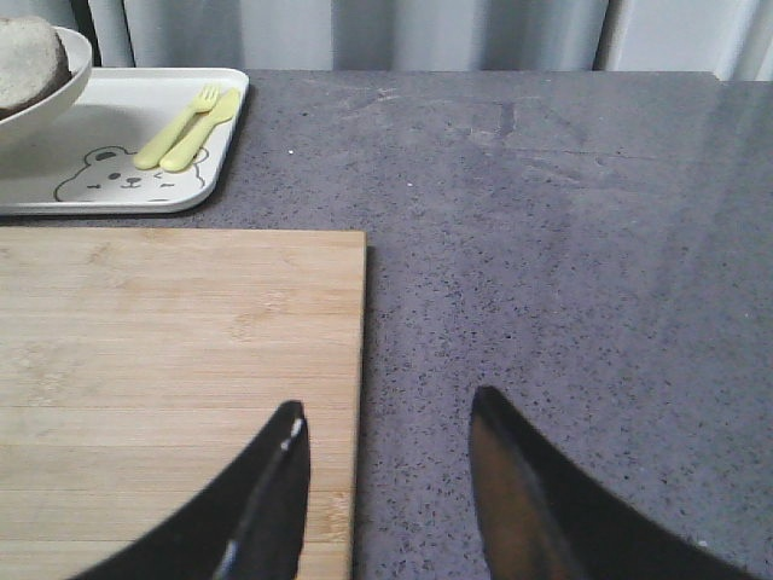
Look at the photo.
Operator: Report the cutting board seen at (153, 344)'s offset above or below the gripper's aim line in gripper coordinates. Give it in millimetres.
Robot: Shift 80 mm down.
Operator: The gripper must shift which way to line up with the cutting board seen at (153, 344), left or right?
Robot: Hmm, left.
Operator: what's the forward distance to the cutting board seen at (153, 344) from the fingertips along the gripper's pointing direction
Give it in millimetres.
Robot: Estimated 196 mm.
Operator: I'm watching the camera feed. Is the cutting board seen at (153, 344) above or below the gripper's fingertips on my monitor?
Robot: The cutting board seen at (153, 344) appears above the gripper's fingertips in the photo.
